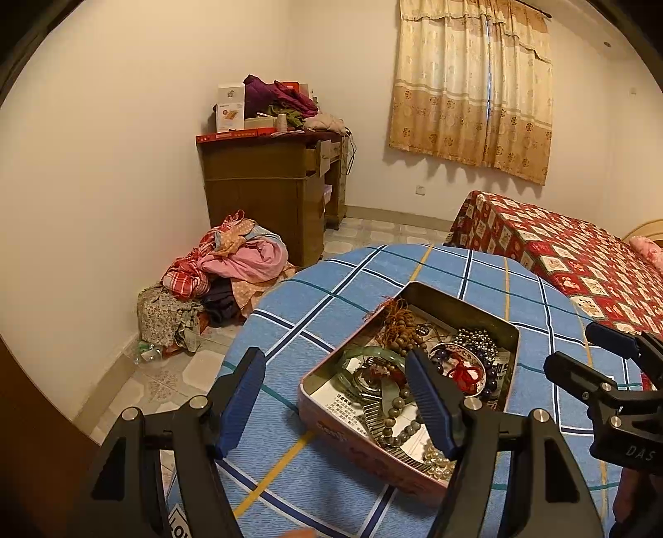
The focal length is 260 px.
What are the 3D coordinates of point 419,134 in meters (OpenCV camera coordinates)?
(0.687, -1.220, 1.715)

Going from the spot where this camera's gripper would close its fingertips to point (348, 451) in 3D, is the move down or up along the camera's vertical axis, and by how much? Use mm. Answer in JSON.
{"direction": "down", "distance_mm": 83}

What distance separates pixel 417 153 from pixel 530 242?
5.237 ft

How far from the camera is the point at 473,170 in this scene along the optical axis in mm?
1810

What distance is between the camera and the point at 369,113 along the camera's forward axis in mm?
1747

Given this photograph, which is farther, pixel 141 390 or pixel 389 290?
pixel 141 390

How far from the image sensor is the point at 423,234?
6.883ft

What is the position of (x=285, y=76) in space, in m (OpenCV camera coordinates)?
(-0.414, -1.779, 1.604)

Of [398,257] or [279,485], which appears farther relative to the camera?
[398,257]

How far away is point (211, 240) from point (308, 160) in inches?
22.89

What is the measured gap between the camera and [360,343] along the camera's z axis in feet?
0.774

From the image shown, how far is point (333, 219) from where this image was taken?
2.027 m

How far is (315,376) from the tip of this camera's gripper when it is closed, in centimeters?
7.0

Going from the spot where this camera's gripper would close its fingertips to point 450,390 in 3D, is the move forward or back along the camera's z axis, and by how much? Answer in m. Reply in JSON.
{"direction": "back", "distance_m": 0.052}

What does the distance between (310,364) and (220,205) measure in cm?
124.5

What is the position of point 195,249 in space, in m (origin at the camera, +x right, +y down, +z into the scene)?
(-0.688, -0.177, 1.128)

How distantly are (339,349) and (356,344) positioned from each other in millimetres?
32

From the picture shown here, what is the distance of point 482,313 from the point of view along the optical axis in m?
0.250

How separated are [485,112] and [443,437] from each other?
2.319 metres

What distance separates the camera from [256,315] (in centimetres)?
28.8

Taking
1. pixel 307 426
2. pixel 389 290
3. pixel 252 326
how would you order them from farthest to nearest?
pixel 389 290
pixel 252 326
pixel 307 426

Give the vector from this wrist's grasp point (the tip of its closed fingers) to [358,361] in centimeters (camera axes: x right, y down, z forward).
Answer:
(2.4, 3.9, 10.9)

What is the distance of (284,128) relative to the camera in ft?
3.575

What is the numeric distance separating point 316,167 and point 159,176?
713 millimetres

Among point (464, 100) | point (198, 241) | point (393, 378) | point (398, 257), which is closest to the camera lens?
point (393, 378)

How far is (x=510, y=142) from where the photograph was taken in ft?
4.889
